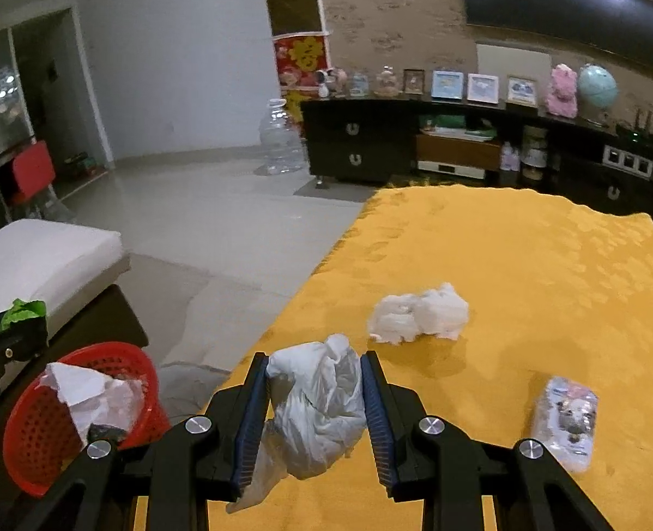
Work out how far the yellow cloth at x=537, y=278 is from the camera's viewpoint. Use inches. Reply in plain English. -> From where the picture was taken, the yellow cloth at x=537, y=278 is about 13.7 in away.
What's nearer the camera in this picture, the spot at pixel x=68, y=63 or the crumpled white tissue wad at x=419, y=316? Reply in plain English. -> Of the spot at pixel x=68, y=63 and the crumpled white tissue wad at x=419, y=316, the camera is closer to the crumpled white tissue wad at x=419, y=316.
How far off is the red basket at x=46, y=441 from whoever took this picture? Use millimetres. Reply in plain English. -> Looking through the camera, the red basket at x=46, y=441 is about 251 mm away.
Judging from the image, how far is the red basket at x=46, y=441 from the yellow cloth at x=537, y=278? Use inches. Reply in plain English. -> The distance separating the red basket at x=46, y=441 and the yellow cloth at x=537, y=278 is roughly 24.5 in.
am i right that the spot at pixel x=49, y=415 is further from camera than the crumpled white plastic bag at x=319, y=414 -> yes
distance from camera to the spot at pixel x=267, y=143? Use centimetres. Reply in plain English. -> The spot at pixel x=267, y=143 sits 182.9 cm from the camera.
